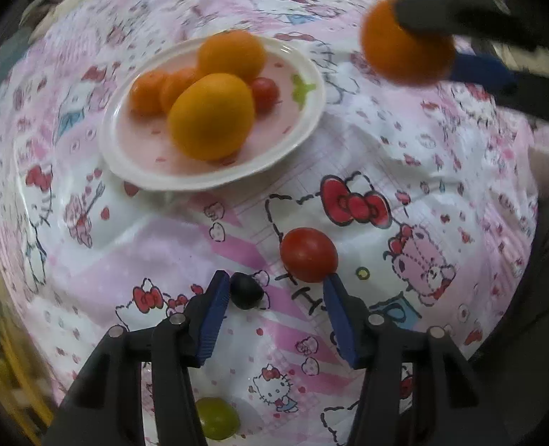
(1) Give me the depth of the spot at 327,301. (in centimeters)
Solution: 11.1cm.
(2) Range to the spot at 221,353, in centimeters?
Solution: 12.1cm.
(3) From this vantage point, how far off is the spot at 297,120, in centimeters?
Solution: 15.1cm.
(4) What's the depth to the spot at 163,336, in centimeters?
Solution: 6.5cm.
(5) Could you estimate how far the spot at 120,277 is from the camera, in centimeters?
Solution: 12.3cm.
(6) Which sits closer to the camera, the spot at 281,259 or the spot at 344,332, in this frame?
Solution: The spot at 344,332.
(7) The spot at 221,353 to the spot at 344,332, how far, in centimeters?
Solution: 8.6cm.
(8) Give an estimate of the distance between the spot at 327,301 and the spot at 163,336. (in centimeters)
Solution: 8.3cm.
